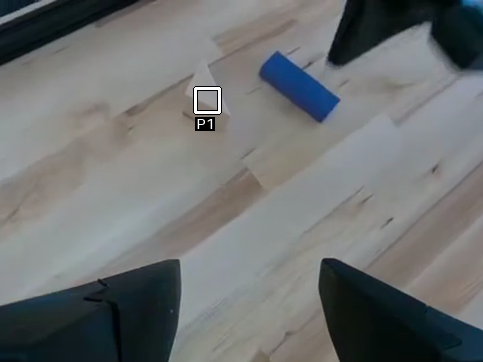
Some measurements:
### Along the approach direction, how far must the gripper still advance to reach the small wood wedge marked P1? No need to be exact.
224 mm

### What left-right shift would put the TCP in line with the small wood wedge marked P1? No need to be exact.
18 mm left

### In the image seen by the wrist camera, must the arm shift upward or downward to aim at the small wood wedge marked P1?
Up

